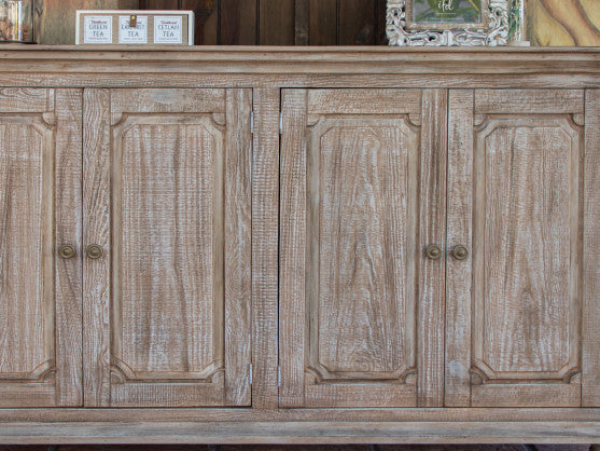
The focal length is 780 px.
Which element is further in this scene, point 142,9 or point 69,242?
point 142,9

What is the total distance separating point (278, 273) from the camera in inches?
97.8

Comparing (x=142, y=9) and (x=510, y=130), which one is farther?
(x=142, y=9)

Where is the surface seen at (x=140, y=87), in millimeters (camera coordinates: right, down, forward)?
(-502, -432, 2412)

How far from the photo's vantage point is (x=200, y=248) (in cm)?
246

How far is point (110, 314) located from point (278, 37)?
135 centimetres

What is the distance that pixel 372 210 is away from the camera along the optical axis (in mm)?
2490

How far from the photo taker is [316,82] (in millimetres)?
2452

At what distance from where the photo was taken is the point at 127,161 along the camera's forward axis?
7.97 ft

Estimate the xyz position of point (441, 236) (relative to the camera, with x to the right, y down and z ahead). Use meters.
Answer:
(0.45, 0.04, 2.50)

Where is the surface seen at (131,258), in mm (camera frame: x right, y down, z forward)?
(-537, 105, 2450)

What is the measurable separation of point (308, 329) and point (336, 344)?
4.0 inches

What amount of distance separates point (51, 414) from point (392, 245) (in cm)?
122

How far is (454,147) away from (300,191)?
506mm

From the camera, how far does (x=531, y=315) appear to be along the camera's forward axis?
99.3 inches

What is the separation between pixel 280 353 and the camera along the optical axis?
249 cm

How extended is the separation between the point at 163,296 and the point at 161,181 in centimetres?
36

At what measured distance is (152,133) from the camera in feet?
7.96

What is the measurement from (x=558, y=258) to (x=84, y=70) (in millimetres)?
1612

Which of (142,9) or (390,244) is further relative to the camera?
(142,9)

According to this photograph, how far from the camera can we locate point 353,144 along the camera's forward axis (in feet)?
8.11
